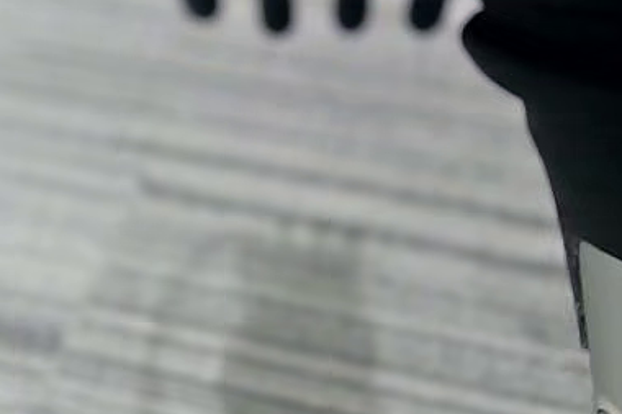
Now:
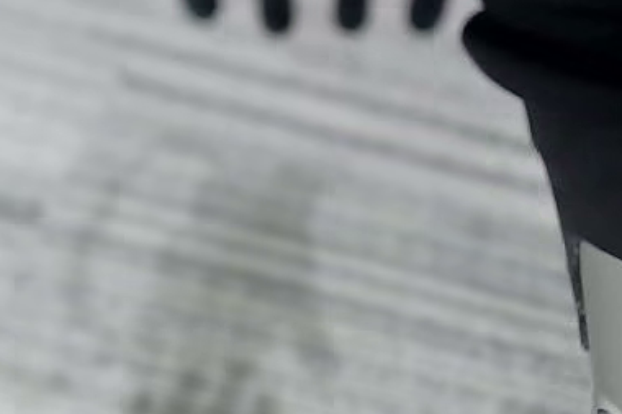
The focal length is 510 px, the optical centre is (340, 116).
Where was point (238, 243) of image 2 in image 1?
[267, 358]
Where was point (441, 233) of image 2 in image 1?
[489, 332]
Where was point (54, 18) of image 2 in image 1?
[78, 131]
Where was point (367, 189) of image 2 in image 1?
[402, 286]
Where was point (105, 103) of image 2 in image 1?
[126, 214]
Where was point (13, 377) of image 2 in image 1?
out of view
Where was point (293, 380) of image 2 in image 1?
out of view
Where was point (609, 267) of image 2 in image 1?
on the gripper
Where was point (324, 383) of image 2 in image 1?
out of view
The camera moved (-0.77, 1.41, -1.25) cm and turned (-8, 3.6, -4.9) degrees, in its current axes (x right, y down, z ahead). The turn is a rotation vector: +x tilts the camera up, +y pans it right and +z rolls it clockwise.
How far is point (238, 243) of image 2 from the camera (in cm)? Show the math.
Match in image 1: (267, 358)
Lens distortion: small
With the camera's turn undone = (267, 358) rotated by (8, -3.6, 4.9) degrees = (222, 270)
Shift in y = 270 - 243 = 27 px
Pixels from centre = 270 - 116 = 154 px
Depth = (focal length * move down - pixels from centre * move ahead) / shift = (510 * 1.41 - 154 * (-1.25)) / 27 = (719.1 - (-192.5)) / 27 = 911.6 / 27 = 33.8 cm
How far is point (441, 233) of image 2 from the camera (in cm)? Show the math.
Match in image 1: (489, 332)
Lens distortion: small
With the camera's turn undone = (489, 332) rotated by (8, -3.6, 4.9) degrees = (434, 259)
Shift in y = 259 - 233 = 26 px
Pixels from centre = 259 - 116 = 143 px
Depth = (focal length * move down - pixels from centre * move ahead) / shift = (510 * 1.41 - 143 * (-1.25)) / 26 = (719.1 - (-178.75)) / 26 = 897.85 / 26 = 34.5 cm
